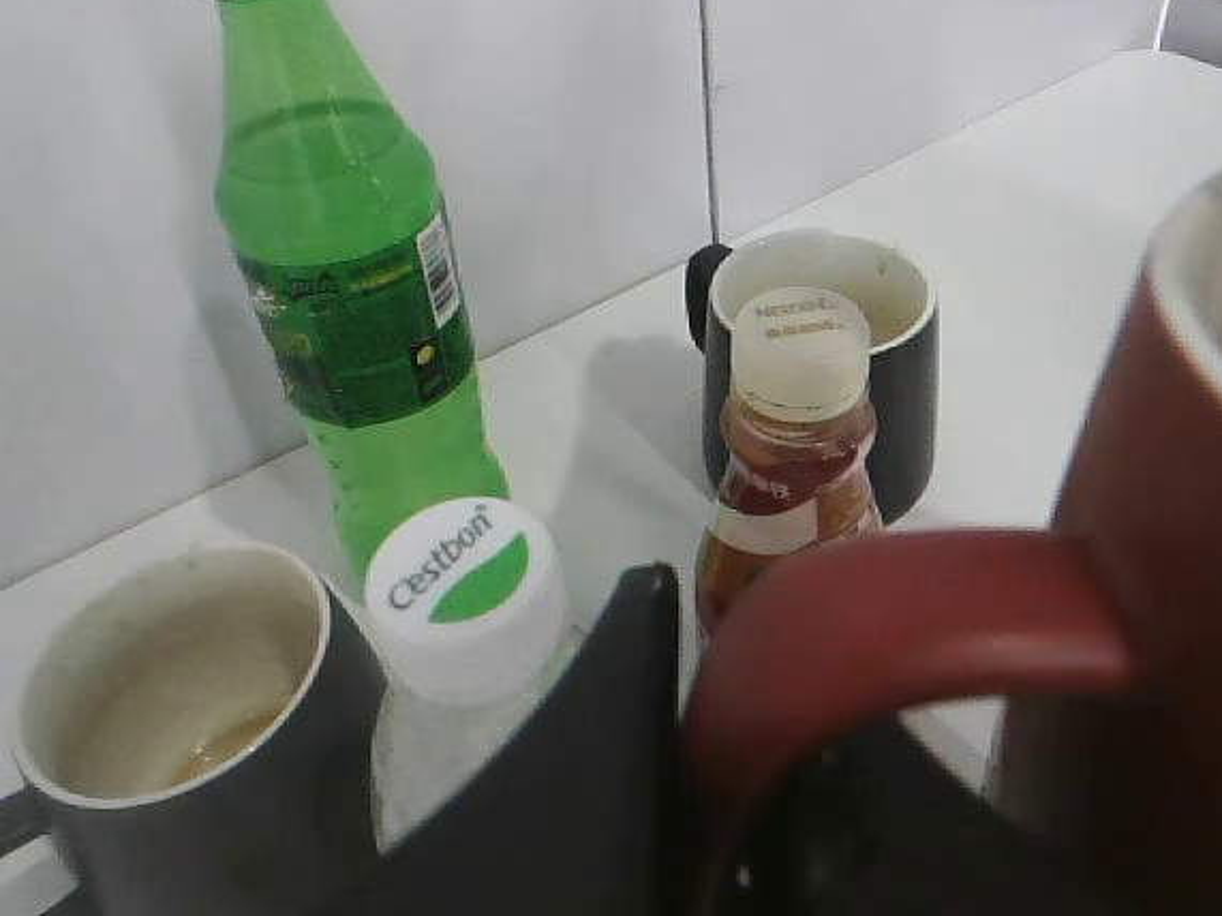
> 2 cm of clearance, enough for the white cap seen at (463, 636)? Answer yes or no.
No
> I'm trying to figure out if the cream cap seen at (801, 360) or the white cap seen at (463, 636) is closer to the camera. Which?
The white cap
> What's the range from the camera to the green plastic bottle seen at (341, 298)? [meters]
0.290 m
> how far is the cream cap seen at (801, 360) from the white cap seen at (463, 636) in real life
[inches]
4.0 in
